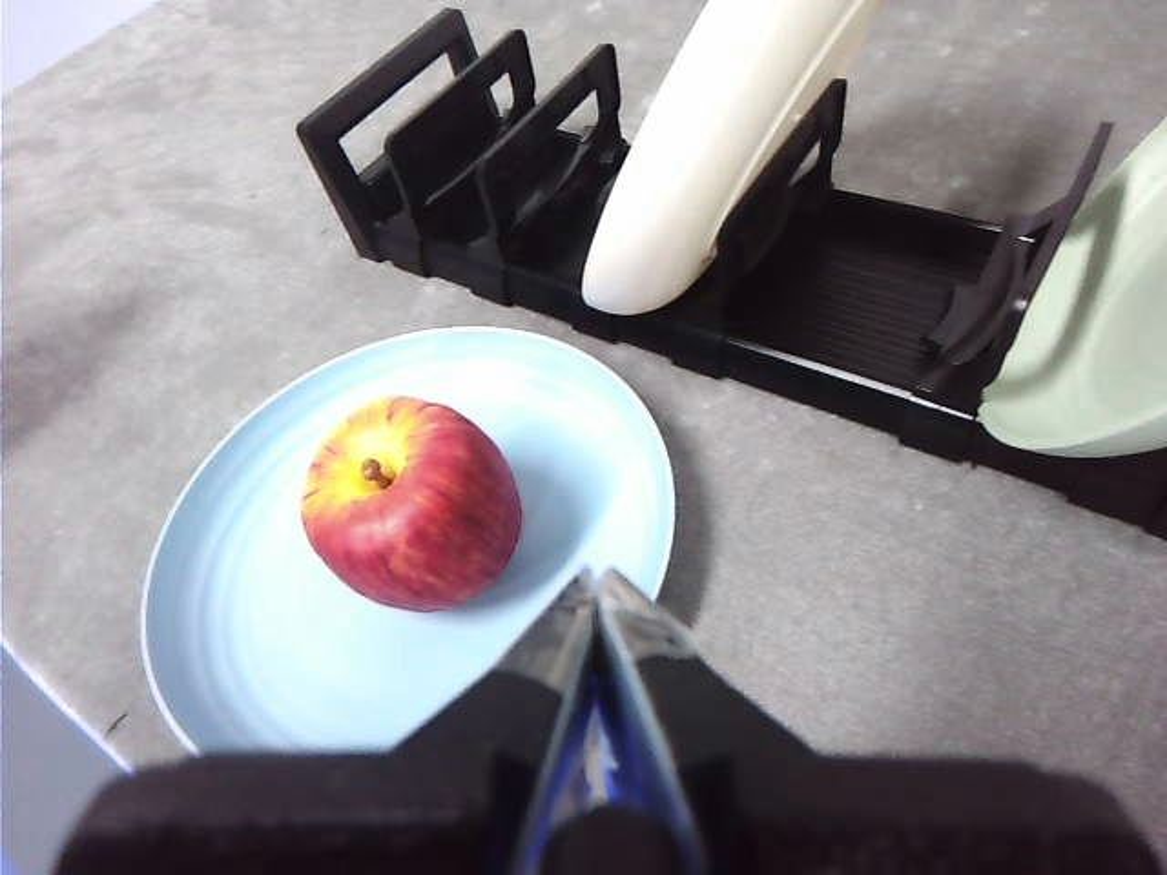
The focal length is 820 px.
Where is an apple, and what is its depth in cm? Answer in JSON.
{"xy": [411, 511], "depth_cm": 25.3}
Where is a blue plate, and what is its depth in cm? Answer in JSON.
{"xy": [265, 655], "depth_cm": 29.8}
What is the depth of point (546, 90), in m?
0.517
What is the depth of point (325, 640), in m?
0.300
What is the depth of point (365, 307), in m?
0.418
